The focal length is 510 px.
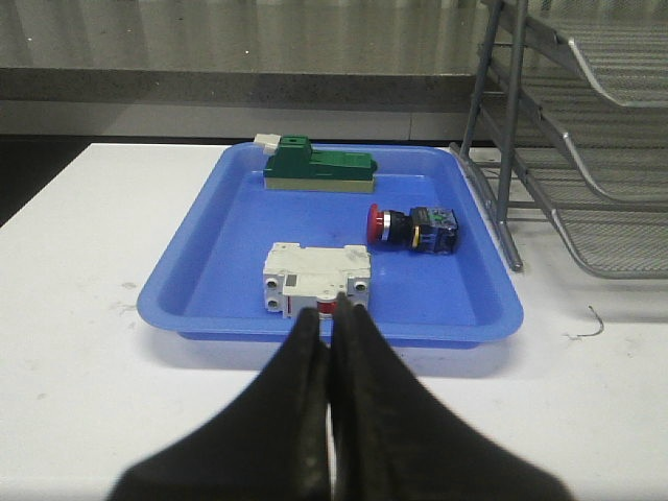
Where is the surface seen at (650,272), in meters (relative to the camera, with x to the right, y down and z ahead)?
(0.223, 0.032, 0.365)

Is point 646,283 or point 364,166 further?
point 364,166

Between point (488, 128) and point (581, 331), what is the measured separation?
0.832ft

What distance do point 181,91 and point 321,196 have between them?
25.1 centimetres

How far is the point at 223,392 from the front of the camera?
0.319 metres

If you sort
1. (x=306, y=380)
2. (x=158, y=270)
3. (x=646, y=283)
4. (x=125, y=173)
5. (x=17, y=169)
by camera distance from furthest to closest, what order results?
(x=17, y=169), (x=125, y=173), (x=646, y=283), (x=158, y=270), (x=306, y=380)

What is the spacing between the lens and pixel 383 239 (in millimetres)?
450

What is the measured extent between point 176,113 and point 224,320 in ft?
1.373

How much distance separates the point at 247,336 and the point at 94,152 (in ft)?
1.399

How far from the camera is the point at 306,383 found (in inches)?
3.39

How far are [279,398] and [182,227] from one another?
37.6 cm

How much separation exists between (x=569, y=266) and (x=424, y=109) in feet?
0.990

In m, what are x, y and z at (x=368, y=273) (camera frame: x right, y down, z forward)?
(0.024, 0.033, 0.366)

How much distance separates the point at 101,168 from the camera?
23.98 inches

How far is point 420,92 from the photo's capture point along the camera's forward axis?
0.650 m

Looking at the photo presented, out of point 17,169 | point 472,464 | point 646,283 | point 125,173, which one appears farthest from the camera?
point 17,169

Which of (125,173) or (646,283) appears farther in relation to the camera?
(125,173)

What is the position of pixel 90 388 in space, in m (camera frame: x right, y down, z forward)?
(-0.152, 0.100, 0.321)

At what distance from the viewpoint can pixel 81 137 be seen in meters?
0.687

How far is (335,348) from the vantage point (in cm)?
11.6

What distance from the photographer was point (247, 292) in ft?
1.316

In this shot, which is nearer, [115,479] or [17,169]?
[115,479]

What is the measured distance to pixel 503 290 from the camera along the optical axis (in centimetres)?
36.4
